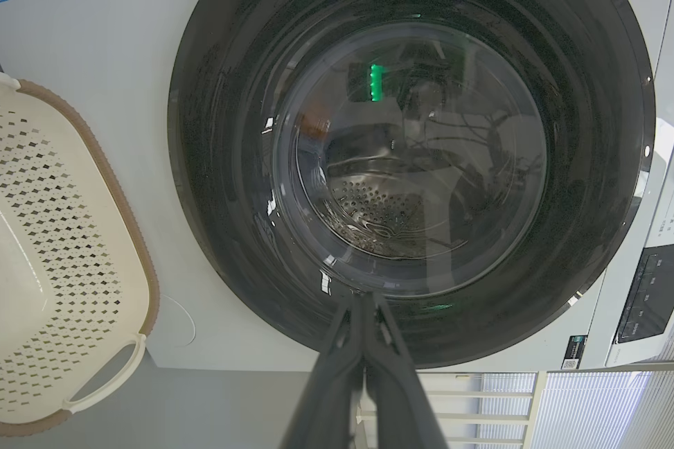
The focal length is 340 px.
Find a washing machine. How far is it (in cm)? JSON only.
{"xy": [467, 156], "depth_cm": 37.0}
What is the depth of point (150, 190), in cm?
41.2
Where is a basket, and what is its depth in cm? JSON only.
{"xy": [45, 285], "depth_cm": 41.5}
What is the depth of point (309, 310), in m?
0.429
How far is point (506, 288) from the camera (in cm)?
39.5
